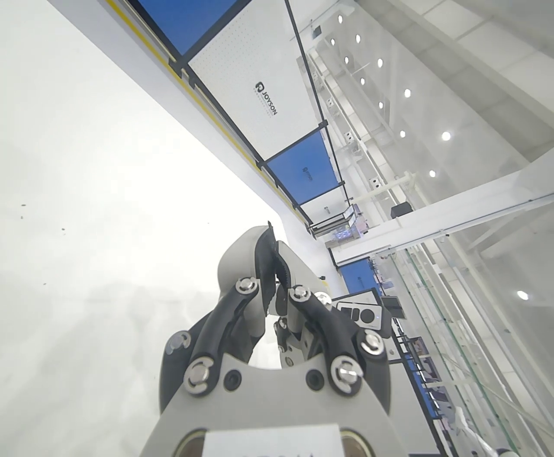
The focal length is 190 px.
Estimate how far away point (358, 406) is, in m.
0.055
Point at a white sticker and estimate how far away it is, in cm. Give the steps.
Pixel: (304, 440)
Edge pixels: (204, 440), (340, 440)
Apparent size = 340 − 204 = 136 px
True size ≈ 3.4 cm
Distance = focal length × true size / apparent size = 190 × 3.4 / 136 = 4.8 cm
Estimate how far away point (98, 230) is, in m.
0.197
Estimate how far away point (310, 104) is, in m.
2.160
